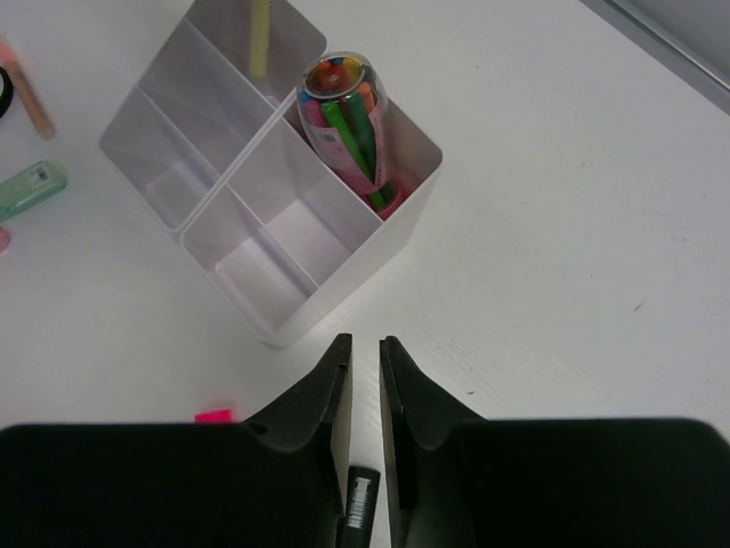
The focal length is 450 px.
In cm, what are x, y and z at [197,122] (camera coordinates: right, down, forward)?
(-14.3, -12.8, 36.3)

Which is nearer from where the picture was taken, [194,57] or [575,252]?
[194,57]

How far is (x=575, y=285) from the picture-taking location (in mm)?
375

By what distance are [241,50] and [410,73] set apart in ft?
0.523

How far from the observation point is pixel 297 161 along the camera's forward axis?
306mm

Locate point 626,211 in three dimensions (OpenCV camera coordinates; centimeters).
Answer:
(22.4, -6.0, 39.4)

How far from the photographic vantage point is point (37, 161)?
1.242 ft

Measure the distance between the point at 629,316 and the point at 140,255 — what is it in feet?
1.329

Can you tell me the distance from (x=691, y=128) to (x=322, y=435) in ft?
1.616

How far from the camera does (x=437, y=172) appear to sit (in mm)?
249

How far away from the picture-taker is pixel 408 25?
1.415 feet

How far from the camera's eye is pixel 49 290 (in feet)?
1.154

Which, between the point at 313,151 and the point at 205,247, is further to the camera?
the point at 205,247

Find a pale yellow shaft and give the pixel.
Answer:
[260, 34]

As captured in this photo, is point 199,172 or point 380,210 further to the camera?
point 199,172

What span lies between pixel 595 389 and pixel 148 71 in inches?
15.80

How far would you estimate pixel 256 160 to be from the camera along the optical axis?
11.42 inches

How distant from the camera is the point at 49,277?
35.4 cm
